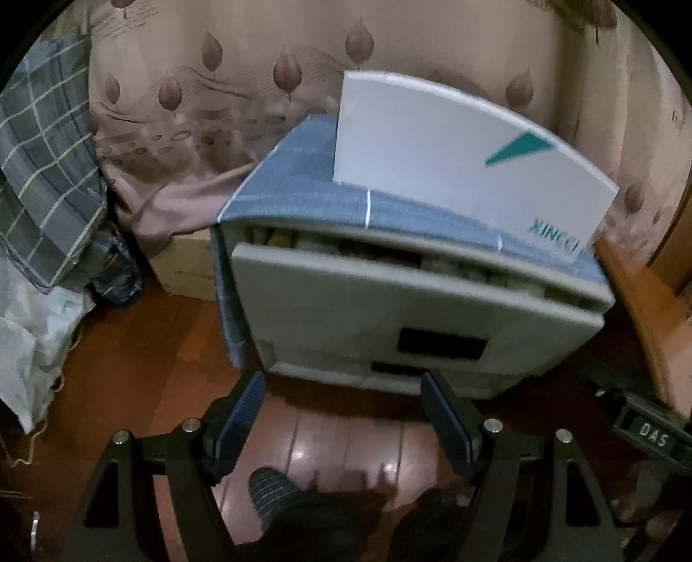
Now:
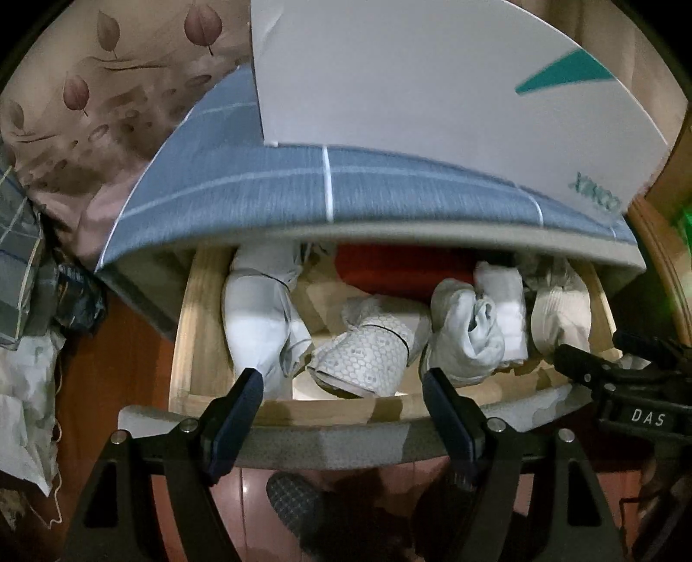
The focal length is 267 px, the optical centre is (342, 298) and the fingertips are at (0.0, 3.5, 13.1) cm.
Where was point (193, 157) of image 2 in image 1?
[286, 176]
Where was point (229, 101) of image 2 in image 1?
[307, 145]
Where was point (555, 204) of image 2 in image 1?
[518, 240]
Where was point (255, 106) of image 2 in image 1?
[328, 155]
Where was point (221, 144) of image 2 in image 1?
[305, 173]
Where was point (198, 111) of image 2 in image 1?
[285, 146]
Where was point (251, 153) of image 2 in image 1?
[325, 184]
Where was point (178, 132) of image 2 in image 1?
[272, 157]
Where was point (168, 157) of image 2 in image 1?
[267, 170]
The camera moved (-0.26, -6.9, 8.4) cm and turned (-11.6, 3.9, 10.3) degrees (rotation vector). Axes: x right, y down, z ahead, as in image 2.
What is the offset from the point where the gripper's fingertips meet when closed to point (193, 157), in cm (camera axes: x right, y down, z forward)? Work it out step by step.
In image 1: (286, 176)
Lens distortion: too large to triangulate
Depth by eye ~ 13.8 cm
Right of the camera ~ -9.9 cm
Down from the camera ~ -9.3 cm
Offset = (right, down, depth) - fingertips = (-9.9, -9.3, 13.8) - (0.0, 3.5, 13.1) = (-9.9, -12.8, 0.7) cm
Between the fingers? no
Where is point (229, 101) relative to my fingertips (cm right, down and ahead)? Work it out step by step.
In image 1: (307, 145)
Lens distortion: too large to triangulate
Depth by eye ~ 18.4 cm
Right of the camera ~ -10.7 cm
Down from the camera ~ -18.5 cm
Offset = (right, down, depth) - fingertips = (-10.7, -18.5, 18.4) - (0.0, 3.5, 13.1) = (-10.7, -22.0, 5.3) cm
Between the fingers? no
